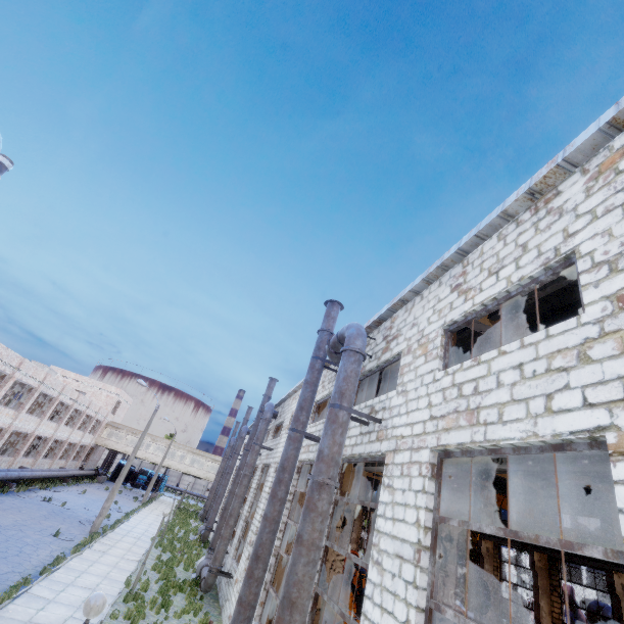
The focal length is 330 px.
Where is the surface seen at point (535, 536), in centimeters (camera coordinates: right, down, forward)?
(252, 254, 365)

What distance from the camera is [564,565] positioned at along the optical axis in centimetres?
4001

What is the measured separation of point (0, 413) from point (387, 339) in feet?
102

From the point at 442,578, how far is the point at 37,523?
85.5 feet

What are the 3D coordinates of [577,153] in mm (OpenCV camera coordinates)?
(4007, -2379, 4898)

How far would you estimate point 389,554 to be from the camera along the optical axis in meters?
5.70

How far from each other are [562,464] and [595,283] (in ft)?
7.96

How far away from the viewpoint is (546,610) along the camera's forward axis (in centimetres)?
1888

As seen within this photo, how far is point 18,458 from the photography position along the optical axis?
2987 centimetres

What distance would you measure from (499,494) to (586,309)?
21.1 meters

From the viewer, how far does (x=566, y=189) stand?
511 centimetres

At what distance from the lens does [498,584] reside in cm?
2244

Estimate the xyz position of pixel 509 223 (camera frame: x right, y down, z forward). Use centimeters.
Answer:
(375, -168, 618)

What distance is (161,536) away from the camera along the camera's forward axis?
25975 mm

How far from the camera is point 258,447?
19505 mm

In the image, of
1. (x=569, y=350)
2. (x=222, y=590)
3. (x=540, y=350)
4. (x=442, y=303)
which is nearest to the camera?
(x=569, y=350)

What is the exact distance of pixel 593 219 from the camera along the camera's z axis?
4404 millimetres

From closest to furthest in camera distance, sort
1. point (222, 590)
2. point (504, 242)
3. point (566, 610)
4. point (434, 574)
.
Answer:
point (434, 574)
point (504, 242)
point (222, 590)
point (566, 610)

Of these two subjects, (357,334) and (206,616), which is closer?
(357,334)

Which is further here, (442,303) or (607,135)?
(442,303)

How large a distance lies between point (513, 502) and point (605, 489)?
15.7ft

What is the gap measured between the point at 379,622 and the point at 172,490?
250 ft

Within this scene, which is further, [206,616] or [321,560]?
[206,616]
